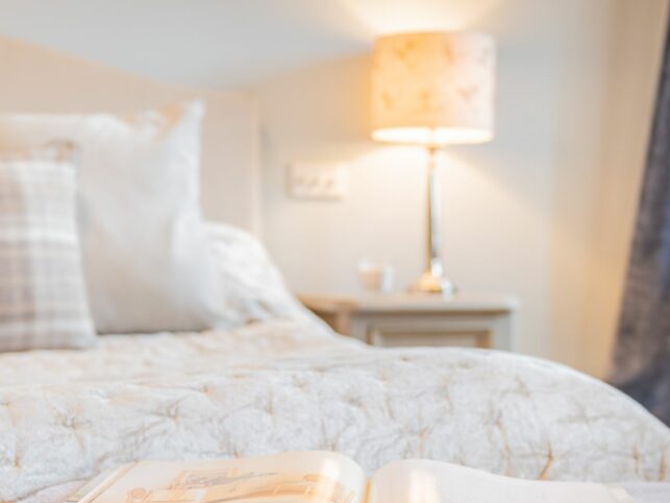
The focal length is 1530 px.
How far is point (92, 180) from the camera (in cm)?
298.1
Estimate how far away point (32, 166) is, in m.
2.846
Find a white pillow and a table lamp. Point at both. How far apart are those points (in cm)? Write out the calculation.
White pillow: pixel (130, 211), depth ≈ 299.7 cm
Table lamp: pixel (432, 109), depth ≈ 359.8 cm
Offset across the image ≈ 71.6 cm
Depth offset = 359.8 - 299.7 = 60.1 cm
Total distance = sqrt(offset across the image^2 + depth offset^2) = sqrt(71.6^2 + 60.1^2) = 93.5 cm
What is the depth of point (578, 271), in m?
4.195
